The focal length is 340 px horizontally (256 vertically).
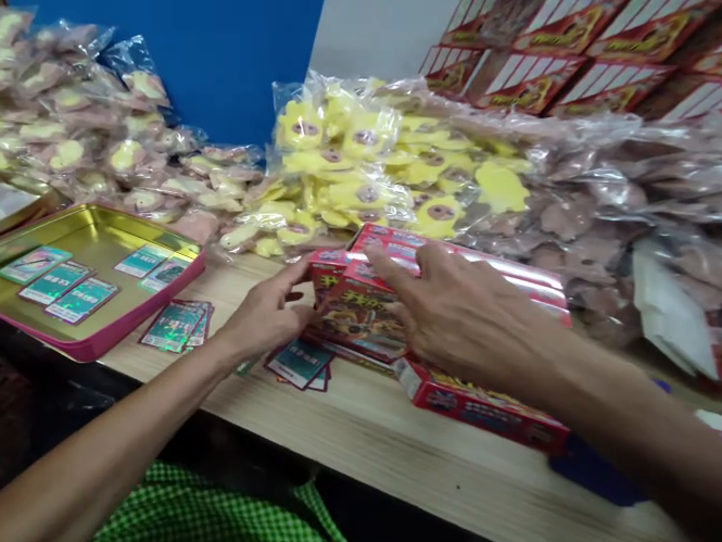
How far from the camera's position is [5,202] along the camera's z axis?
1.267 ft

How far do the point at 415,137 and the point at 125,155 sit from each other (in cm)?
49.1

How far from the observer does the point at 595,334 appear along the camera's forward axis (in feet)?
2.164

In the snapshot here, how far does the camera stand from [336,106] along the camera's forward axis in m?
0.493

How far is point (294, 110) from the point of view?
0.480 m

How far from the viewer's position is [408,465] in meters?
0.381

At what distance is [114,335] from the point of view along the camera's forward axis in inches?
13.26

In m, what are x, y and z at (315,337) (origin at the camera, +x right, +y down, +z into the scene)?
(-0.057, 0.109, 0.433)

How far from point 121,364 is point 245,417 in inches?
6.28

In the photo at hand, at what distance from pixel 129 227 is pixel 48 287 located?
19.1 centimetres

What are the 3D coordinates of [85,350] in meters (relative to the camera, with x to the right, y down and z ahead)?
(-0.297, 0.123, 0.313)

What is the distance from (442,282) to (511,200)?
1.328 ft

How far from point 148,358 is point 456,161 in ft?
2.024

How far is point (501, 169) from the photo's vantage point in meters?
0.624

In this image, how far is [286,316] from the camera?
0.300m

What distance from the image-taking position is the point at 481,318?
26.0 cm

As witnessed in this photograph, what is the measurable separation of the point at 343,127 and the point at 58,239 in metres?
0.520

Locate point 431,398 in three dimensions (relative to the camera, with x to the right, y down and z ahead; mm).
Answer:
(50, 136, 322)
